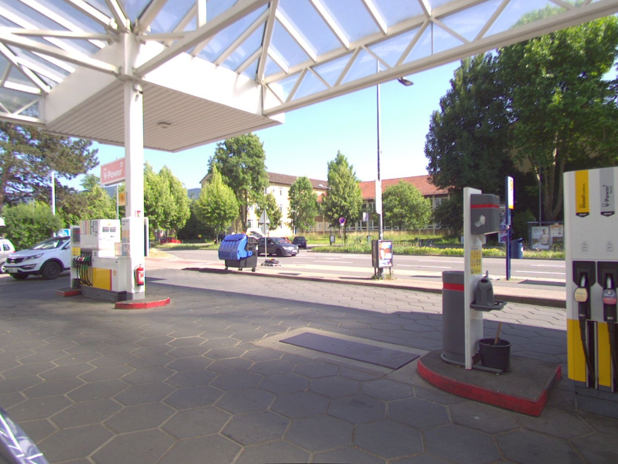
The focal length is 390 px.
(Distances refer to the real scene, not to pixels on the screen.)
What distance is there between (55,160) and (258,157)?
1888 inches

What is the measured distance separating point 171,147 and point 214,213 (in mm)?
27466

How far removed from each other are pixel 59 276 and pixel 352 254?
20421mm

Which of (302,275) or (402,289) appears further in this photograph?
(302,275)

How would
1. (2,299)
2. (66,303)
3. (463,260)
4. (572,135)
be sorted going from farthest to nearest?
1. (572,135)
2. (463,260)
3. (2,299)
4. (66,303)

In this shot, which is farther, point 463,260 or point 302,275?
point 463,260

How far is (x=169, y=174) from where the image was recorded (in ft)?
165

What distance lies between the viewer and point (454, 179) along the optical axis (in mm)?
39453

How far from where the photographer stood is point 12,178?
99.3 feet

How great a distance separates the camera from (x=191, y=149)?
608 inches

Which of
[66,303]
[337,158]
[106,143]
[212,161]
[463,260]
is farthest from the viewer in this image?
[212,161]

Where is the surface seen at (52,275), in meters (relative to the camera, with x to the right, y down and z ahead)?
(-9.83, 1.62, 14.76)

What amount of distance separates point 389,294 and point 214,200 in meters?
35.6

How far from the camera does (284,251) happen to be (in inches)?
1150

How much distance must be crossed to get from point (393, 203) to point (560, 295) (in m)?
48.8

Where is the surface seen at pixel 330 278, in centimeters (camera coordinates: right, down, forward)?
(76, 161, 1358)

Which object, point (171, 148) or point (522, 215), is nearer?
point (171, 148)

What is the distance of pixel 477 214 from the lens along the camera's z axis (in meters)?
41.1

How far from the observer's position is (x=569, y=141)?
35.1 meters

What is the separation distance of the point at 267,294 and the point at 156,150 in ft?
28.9

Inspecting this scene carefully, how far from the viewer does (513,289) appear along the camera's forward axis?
10769 millimetres

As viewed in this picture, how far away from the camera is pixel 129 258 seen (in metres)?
8.54

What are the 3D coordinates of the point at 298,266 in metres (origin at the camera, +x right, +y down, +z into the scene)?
(-0.57, 1.84, 20.91)
